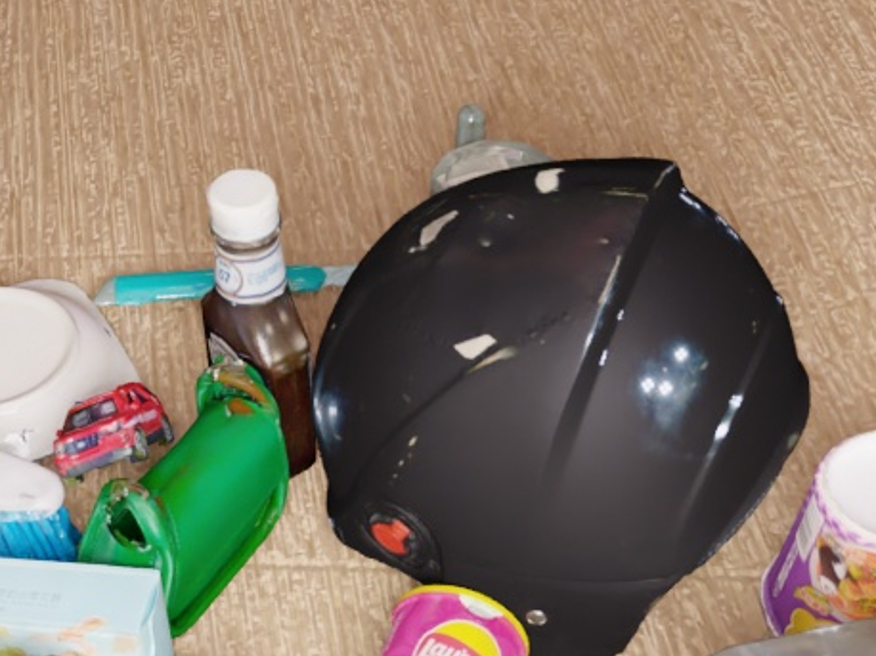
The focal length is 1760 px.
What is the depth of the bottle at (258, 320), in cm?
97.3
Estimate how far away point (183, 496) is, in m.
0.91
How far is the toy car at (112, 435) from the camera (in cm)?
99.7
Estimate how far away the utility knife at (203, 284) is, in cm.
113.5
